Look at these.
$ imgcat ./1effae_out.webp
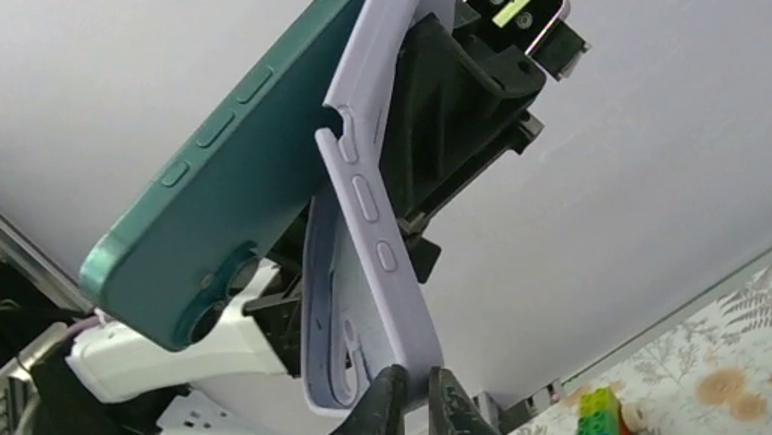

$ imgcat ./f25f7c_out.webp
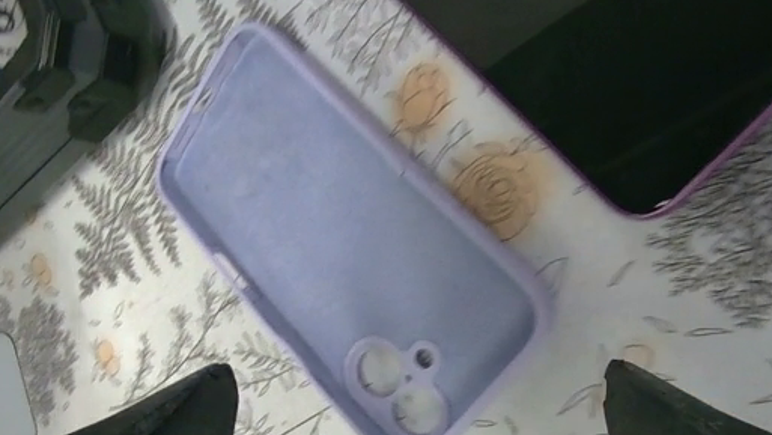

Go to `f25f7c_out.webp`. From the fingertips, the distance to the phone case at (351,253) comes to 7.8 centimetres.
